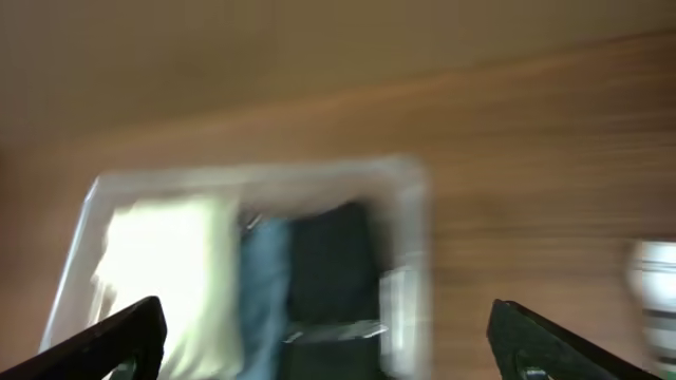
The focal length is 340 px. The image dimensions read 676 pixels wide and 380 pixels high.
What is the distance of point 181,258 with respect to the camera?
35.7cm

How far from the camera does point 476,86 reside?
18.20 inches

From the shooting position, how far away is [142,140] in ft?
1.99

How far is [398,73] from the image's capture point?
477 mm

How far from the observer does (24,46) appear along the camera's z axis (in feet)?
1.35

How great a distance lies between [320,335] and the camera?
34.0 centimetres

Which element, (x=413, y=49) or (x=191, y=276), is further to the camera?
(x=413, y=49)

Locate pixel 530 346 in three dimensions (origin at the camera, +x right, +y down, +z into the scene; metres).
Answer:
(0.044, 0.036, 0.077)

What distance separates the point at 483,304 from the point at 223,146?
43.2 cm

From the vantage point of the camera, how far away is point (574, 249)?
1.199ft

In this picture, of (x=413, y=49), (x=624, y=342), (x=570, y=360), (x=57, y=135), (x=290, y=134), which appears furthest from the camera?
(x=57, y=135)

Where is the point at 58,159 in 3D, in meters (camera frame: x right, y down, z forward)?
(-0.532, -0.055, 0.653)

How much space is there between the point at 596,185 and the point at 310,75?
1.229ft

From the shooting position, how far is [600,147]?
0.39m

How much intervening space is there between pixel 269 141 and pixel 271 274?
0.23m

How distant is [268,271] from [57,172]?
1.755 ft

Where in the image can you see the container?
[407, 265]

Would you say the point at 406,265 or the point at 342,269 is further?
the point at 406,265
